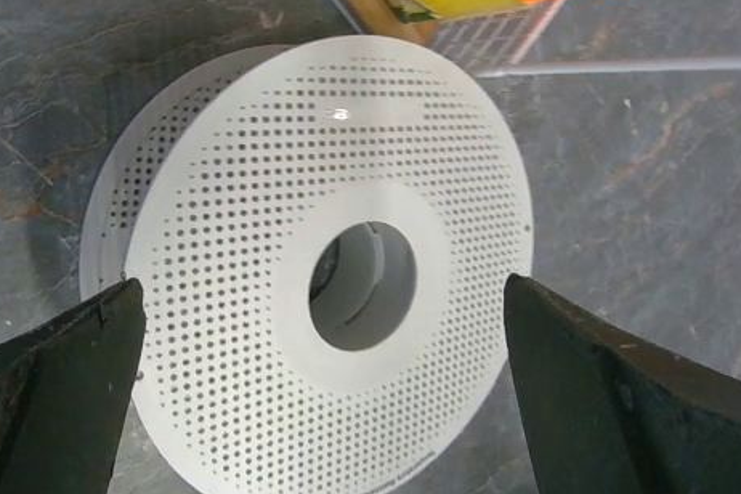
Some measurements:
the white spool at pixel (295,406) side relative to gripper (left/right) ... Left.
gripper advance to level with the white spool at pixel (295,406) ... 2.1 centimeters.
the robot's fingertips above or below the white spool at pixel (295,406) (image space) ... Above.
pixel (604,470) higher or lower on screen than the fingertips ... Lower.
